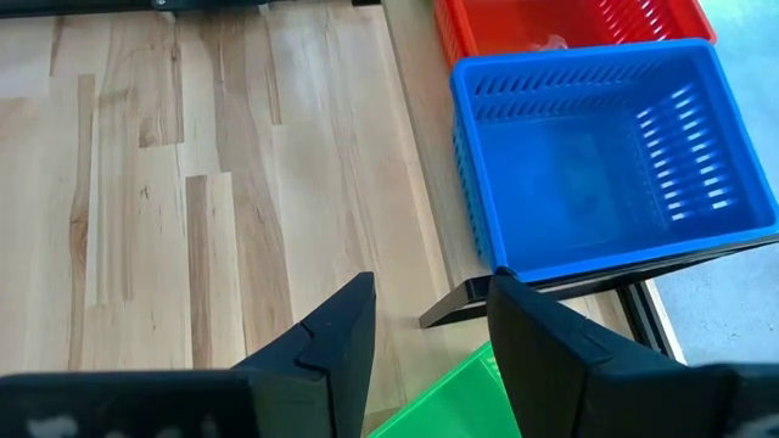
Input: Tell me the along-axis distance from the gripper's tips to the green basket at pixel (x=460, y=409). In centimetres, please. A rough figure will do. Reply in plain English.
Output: The green basket is 17 centimeters ahead.
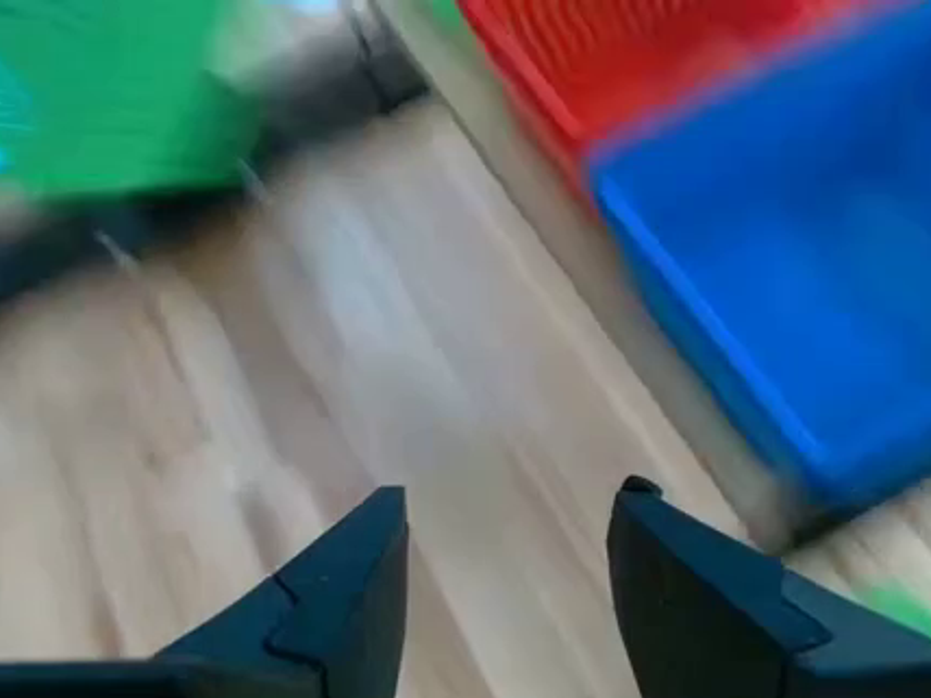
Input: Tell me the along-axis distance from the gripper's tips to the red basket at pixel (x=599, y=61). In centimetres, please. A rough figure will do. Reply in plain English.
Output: The red basket is 29 centimeters ahead.
